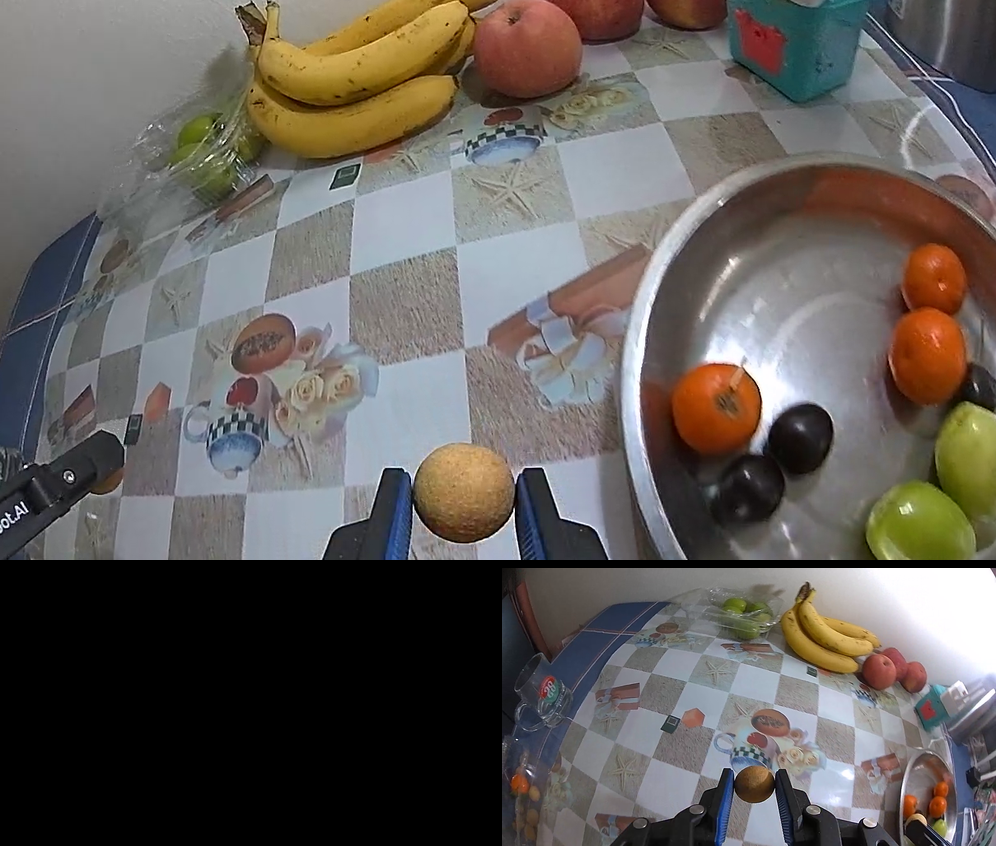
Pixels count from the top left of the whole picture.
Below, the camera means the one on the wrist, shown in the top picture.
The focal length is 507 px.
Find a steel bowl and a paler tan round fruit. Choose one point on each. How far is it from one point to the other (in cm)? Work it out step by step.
Steel bowl: pixel (650, 315), depth: about 18.7 cm
Paler tan round fruit: pixel (465, 505), depth: about 11.5 cm
Offset across the image: about 8.9 cm
Depth offset = 18.7 - 11.5 = 7.2 cm
Distance = sqrt(offset across the image^2 + depth offset^2) = sqrt(8.9^2 + 7.2^2) = 11.4 cm
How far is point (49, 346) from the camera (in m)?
0.44
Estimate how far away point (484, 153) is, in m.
0.30
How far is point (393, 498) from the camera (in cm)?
10.8
